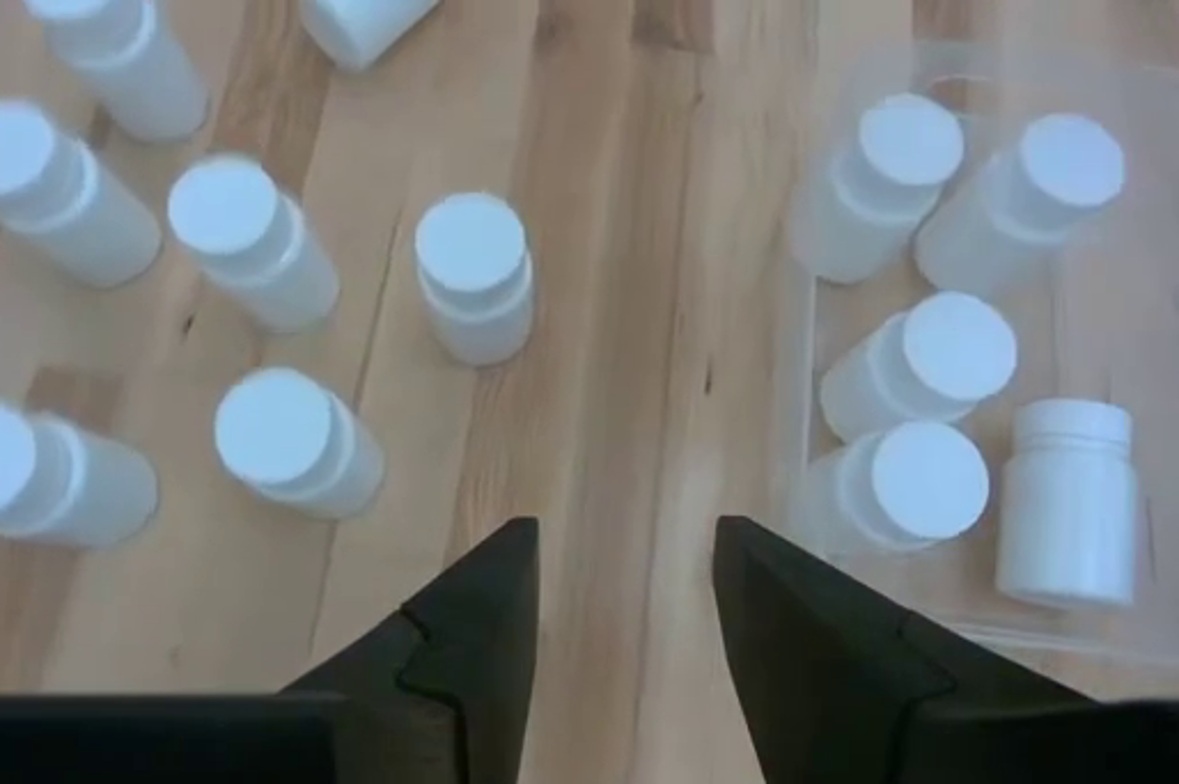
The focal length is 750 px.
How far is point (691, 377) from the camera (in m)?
0.304
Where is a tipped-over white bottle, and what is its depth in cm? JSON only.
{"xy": [28, 477], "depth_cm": 21.8}
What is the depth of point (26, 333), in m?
0.302
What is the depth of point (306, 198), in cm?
32.0
